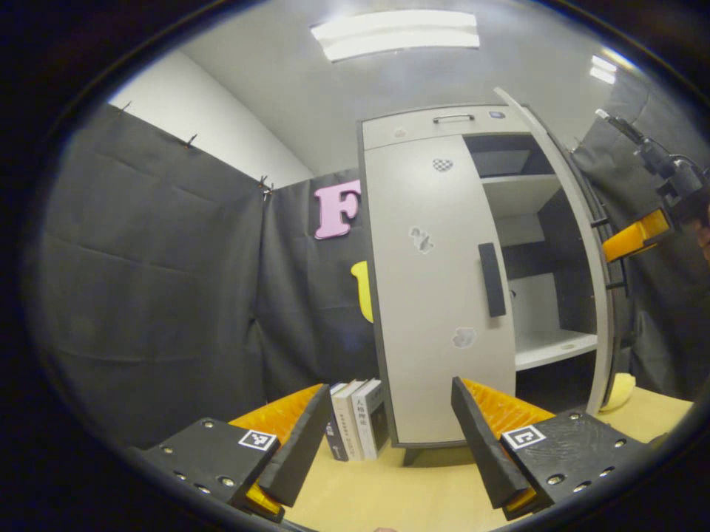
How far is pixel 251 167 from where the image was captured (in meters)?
1.531

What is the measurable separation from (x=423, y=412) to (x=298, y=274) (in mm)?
882

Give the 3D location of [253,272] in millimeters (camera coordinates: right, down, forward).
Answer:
(-503, 33, 1090)

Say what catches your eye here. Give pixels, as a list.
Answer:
- wooden desk (390,488)

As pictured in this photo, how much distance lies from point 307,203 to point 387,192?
78.0 centimetres

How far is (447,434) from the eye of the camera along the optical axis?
34.3 centimetres

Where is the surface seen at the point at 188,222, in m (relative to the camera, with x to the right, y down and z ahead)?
(-0.704, -0.202, 0.798)

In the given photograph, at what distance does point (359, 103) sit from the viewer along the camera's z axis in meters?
1.589

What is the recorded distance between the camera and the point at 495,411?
8.3 centimetres

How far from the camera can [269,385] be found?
37.40 inches

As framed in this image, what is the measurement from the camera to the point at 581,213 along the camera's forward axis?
29.3 cm

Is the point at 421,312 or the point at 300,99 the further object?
the point at 300,99

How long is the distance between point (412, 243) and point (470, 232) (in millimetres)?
117

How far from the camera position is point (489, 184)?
0.459 metres

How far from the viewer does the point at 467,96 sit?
1340 mm

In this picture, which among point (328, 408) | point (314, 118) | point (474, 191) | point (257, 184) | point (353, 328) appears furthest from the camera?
point (314, 118)

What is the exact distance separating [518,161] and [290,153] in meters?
2.183

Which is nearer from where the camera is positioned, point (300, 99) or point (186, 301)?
point (186, 301)
